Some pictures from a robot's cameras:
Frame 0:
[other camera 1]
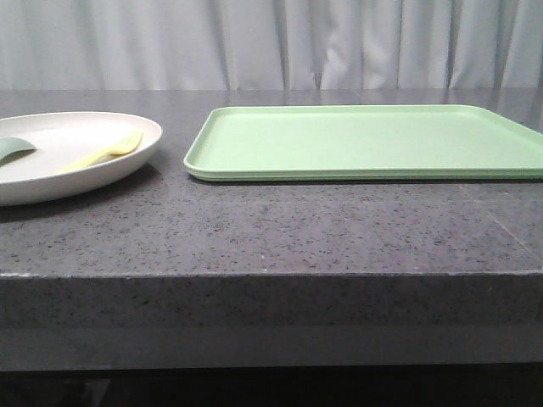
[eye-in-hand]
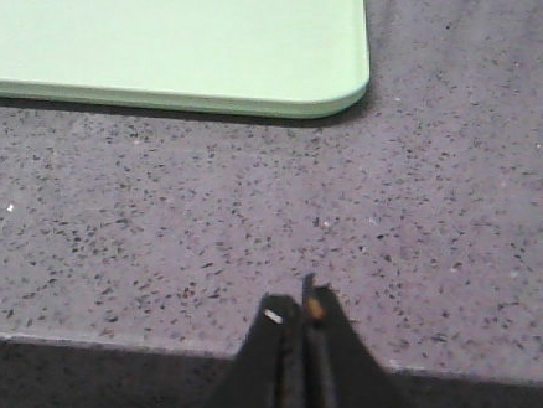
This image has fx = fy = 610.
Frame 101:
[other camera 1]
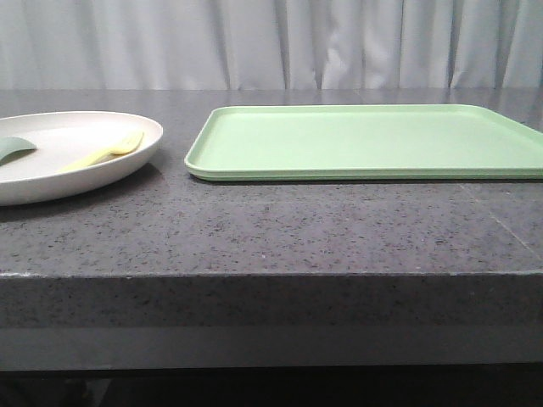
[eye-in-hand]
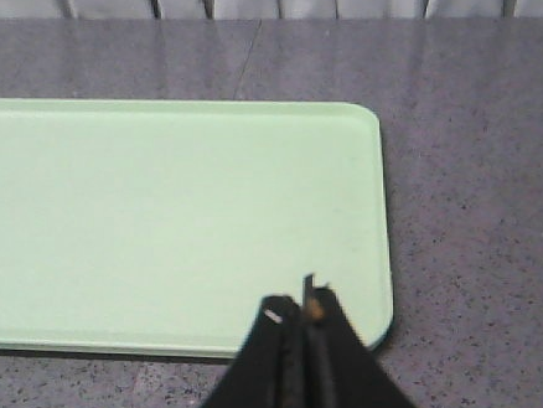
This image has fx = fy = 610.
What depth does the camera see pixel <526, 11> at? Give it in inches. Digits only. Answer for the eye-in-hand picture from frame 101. 27.6
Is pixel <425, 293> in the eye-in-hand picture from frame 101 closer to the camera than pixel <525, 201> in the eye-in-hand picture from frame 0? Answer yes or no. No.
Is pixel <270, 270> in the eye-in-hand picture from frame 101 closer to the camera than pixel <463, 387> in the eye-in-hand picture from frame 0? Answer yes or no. No.
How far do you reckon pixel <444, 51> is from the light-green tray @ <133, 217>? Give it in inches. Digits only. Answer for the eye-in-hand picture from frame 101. 15.1
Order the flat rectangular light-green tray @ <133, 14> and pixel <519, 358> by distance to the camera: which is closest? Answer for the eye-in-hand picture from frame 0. pixel <519, 358>
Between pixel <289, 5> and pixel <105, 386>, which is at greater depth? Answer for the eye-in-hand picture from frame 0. pixel <289, 5>
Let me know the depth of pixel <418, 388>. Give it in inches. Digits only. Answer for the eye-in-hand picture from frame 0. 6.9
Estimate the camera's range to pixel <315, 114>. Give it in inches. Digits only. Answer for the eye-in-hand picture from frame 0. 10.9
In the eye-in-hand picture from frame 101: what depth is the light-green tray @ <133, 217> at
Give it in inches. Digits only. 16.6
